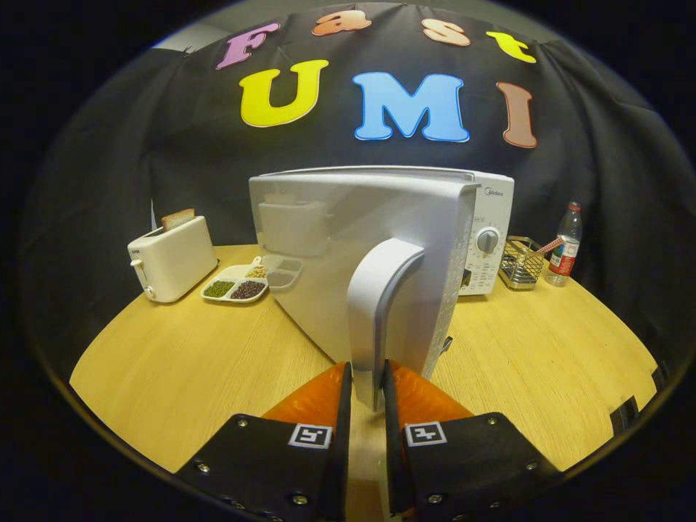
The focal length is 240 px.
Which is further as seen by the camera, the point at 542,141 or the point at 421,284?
the point at 542,141

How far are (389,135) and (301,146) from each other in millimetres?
273

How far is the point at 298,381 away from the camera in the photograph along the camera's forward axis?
255 millimetres

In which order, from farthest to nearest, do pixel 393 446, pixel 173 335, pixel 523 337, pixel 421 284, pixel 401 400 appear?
pixel 173 335
pixel 523 337
pixel 421 284
pixel 401 400
pixel 393 446

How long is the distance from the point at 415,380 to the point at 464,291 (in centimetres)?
32.5

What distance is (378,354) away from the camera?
11.4 cm

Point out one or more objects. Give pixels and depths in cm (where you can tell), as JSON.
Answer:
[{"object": "curved handle", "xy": [382, 304], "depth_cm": 10.2}, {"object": "wooden table", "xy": [188, 362], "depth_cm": 27.4}, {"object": "toaster", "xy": [172, 258], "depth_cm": 42.1}, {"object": "wire basket", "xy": [520, 263]}, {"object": "microwave door", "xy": [333, 240], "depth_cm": 16.8}]

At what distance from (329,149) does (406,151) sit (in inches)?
9.25

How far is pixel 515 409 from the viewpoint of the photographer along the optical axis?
6.56 inches

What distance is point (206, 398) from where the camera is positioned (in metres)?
0.216

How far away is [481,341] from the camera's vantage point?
290mm

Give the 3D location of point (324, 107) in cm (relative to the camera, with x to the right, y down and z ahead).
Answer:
(-8.7, -55.4, 59.8)

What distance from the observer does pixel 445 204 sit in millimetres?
93

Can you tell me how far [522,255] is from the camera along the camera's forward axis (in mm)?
387

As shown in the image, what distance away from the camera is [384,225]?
12.2 cm

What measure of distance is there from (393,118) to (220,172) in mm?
602

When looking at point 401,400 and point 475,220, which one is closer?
point 401,400

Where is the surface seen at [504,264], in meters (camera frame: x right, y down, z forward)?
(0.356, 0.005, 0.460)
